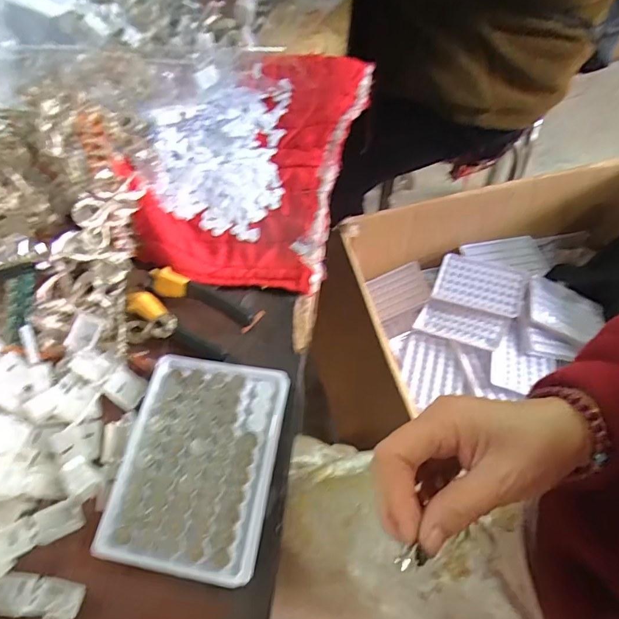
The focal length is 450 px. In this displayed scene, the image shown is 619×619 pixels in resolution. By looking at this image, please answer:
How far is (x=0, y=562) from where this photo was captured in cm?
26.7

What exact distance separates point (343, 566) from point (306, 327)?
170 mm

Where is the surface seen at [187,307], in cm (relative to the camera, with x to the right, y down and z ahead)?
(-10.0, -0.2, 36.9)

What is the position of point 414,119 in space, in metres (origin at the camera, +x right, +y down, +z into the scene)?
(0.156, -0.282, 0.678)

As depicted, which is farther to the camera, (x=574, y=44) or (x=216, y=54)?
(x=574, y=44)

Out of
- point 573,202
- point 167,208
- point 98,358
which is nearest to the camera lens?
point 98,358

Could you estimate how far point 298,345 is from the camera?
34.8cm

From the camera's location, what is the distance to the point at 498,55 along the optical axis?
62.2 centimetres

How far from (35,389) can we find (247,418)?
15.9 cm

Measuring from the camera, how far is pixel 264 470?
0.292m

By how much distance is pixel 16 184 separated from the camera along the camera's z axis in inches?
14.11

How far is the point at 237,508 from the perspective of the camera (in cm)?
27.5

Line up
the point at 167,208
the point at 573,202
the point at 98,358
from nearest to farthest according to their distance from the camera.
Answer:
1. the point at 98,358
2. the point at 167,208
3. the point at 573,202

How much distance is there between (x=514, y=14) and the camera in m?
0.601

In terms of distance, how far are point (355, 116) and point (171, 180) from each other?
0.633ft

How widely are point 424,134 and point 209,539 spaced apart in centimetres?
63.9

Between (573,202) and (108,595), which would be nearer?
(108,595)

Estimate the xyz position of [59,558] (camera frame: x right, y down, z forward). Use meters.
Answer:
(-0.160, 0.160, 0.285)

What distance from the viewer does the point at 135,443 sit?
0.304 meters

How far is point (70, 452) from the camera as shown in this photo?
0.307 metres

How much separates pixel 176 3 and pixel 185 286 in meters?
0.413

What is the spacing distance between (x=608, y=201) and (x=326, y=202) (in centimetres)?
60.5
